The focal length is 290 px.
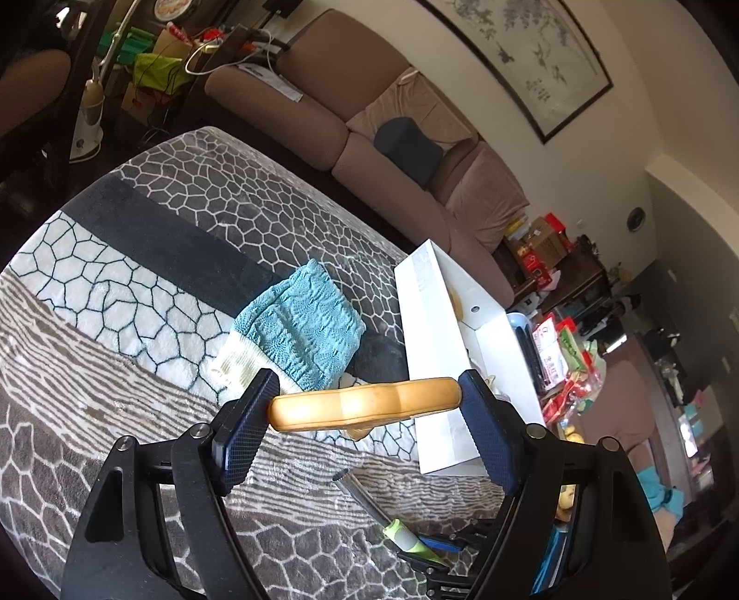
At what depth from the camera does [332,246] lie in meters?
0.477

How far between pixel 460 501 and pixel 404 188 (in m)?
1.106

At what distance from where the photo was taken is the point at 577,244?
215.3 centimetres

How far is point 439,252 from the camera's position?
1.775 feet

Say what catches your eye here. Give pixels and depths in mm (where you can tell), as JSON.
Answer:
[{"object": "white box", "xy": [439, 369], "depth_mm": 364}, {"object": "patterned blanket", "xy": [114, 287]}, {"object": "teal glove", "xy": [300, 337], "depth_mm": 301}, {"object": "corkscrew", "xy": [364, 405], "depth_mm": 98}]

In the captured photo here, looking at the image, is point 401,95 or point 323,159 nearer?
point 323,159

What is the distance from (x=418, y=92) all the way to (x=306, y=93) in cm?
57.1

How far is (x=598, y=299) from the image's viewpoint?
7.326 ft

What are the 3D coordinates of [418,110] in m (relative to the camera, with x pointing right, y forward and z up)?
(0.255, 1.220, 0.970)

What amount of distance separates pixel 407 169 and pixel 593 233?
7.296 feet

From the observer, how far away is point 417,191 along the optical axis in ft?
4.076

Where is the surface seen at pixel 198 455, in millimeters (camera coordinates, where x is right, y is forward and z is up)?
(-47, 60, -43)

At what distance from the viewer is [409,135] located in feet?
3.994

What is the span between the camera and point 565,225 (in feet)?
6.868

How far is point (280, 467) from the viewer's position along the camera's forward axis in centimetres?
20.9

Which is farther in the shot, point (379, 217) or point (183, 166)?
point (379, 217)

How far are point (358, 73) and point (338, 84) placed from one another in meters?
0.119

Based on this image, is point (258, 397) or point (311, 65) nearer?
point (258, 397)
